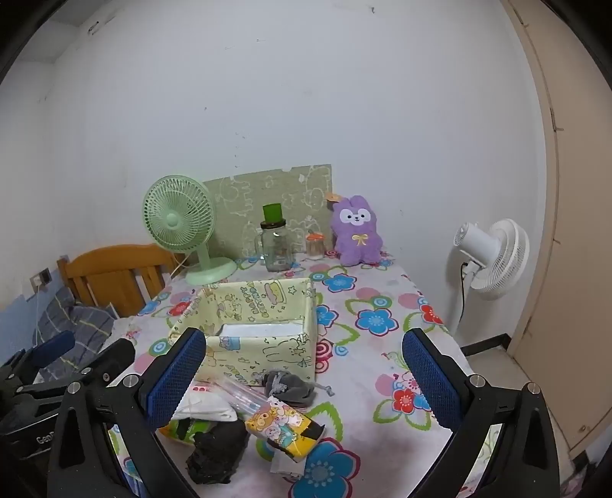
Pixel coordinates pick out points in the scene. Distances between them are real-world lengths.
the spot at pixel (377, 380) ↔ the spot at pixel (453, 301) distance: 79.4 centimetres
the spot at pixel (299, 210)–the spot at pixel (146, 298) distance: 77.2 centimetres
the spot at pixel (453, 301) depth estimate: 86.6 centimetres
viewer distance to the spot at pixel (329, 447): 20.6 centimetres
